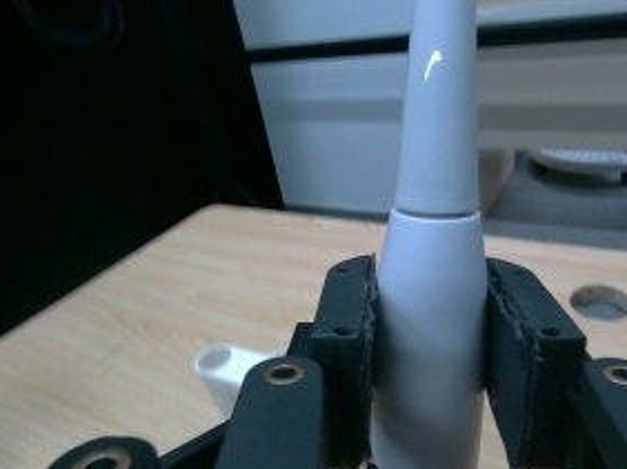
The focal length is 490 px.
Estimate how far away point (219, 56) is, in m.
1.40
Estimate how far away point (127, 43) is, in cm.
134.8
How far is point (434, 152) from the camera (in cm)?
8.7
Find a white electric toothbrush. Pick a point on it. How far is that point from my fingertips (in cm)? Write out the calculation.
Where the fingertips would meet: at (424, 294), depth ≈ 11.2 cm
White electric toothbrush: at (430, 278), depth ≈ 8.8 cm
Ahead = object depth - fingertip depth = 8.8 - 11.2 = -2.4 cm
Right of the fingertips ≈ -0.1 cm
Down from the fingertips ≈ -0.4 cm
Straight-line distance = √(ahead² + right² + down²) = √((-2.4)² + (-0.1)² + (-0.4)²) = 2.4 cm
